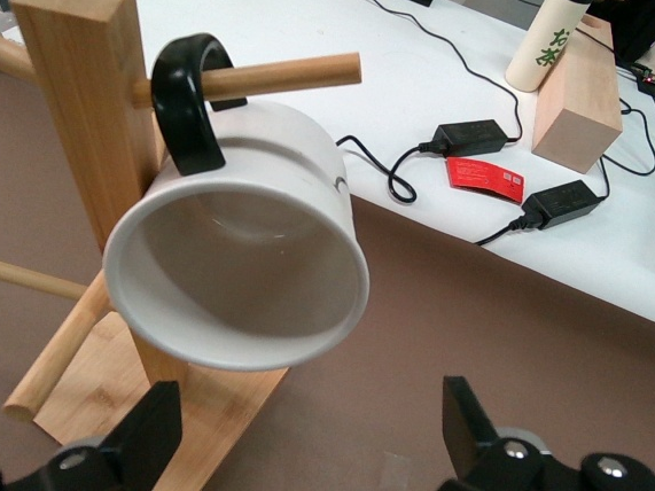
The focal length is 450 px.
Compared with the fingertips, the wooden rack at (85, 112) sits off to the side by 7.5cm left.
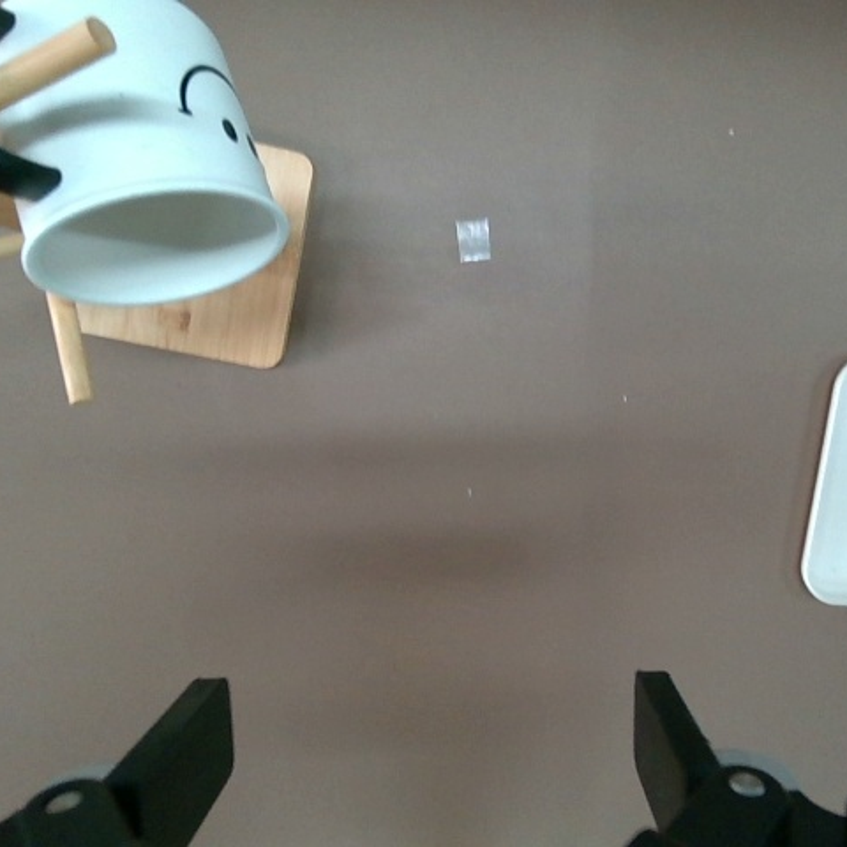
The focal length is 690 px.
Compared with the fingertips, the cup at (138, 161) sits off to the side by 10.3cm left.
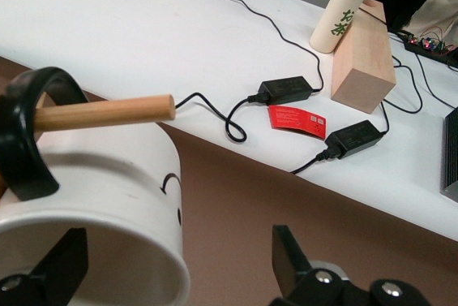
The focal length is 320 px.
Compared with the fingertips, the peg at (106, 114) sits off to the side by 2.4cm left.
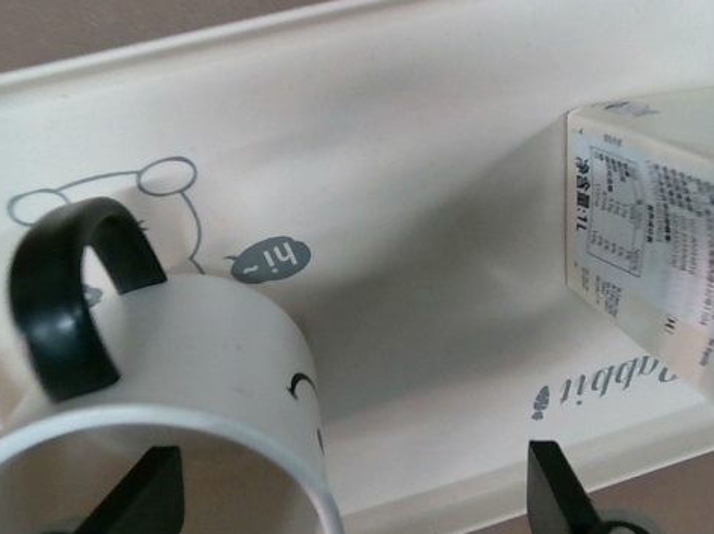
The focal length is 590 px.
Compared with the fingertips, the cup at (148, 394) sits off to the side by 4.4cm left.
